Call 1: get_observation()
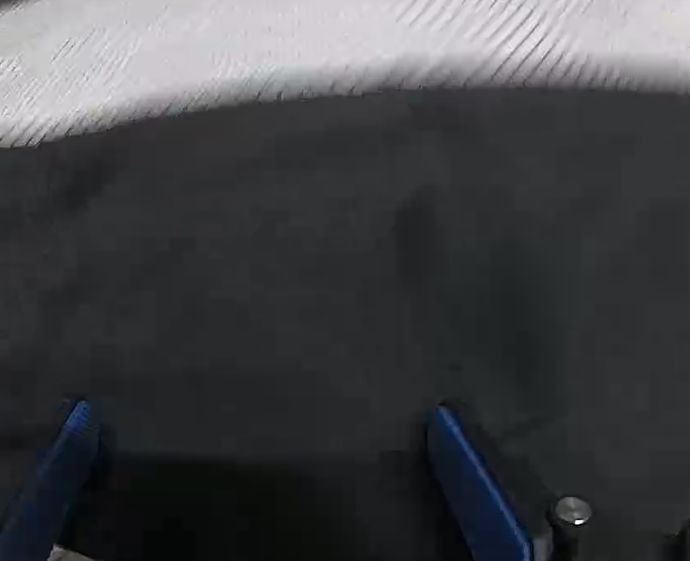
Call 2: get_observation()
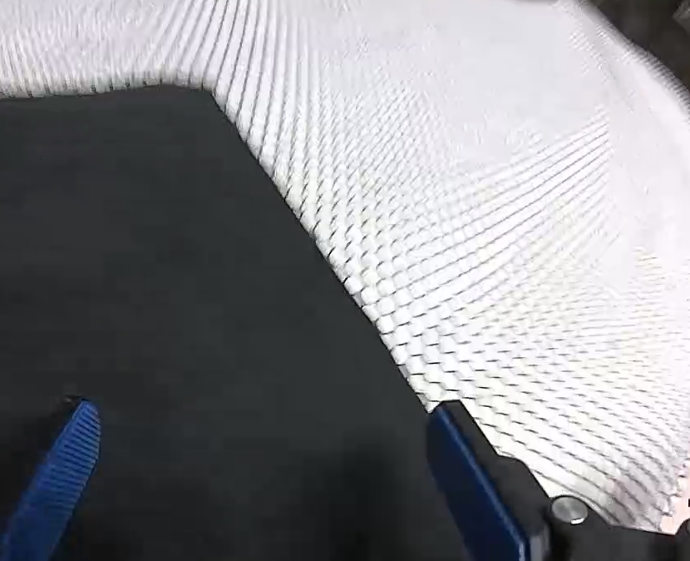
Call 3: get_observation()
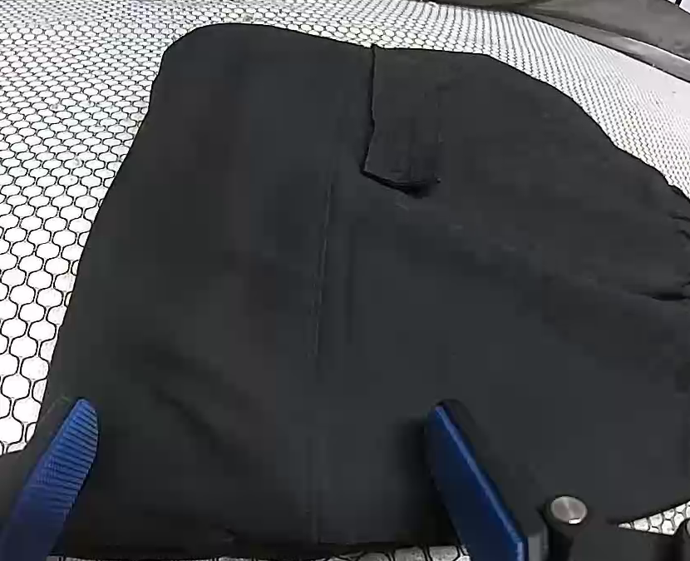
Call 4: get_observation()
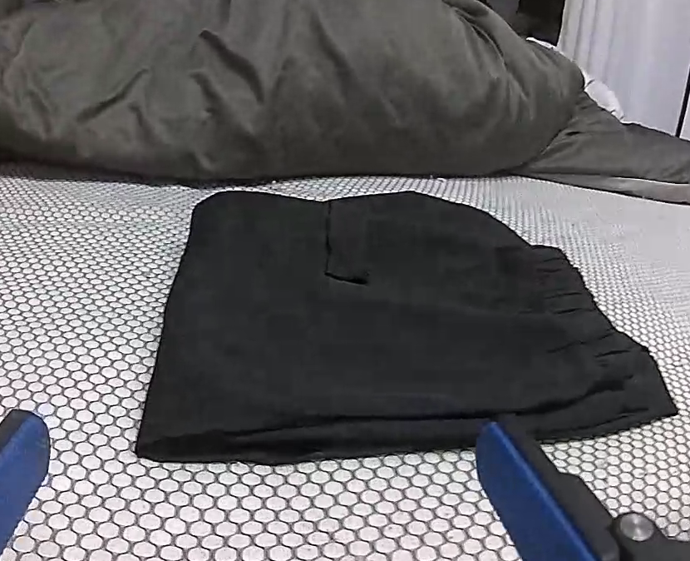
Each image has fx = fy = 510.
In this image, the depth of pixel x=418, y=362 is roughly 29 cm.
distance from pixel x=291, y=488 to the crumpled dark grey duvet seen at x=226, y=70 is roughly 53 cm
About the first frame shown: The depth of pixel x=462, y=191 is 18 cm.
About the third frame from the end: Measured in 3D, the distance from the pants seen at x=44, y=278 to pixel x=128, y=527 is 9 cm.
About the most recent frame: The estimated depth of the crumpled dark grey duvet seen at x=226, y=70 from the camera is 59 cm.
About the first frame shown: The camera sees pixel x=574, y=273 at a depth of 16 cm.
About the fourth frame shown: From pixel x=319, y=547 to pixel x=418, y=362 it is 12 cm.
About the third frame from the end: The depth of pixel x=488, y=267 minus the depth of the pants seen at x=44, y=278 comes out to 14 cm.
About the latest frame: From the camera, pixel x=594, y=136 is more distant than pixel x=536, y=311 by 49 cm.
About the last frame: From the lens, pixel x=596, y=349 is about 33 cm away.
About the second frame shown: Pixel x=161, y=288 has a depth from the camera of 18 cm.
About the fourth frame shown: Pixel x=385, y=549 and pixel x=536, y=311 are 22 cm apart.
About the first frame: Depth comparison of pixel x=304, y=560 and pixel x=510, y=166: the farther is pixel x=510, y=166.
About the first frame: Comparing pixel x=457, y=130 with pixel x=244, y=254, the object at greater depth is pixel x=457, y=130.
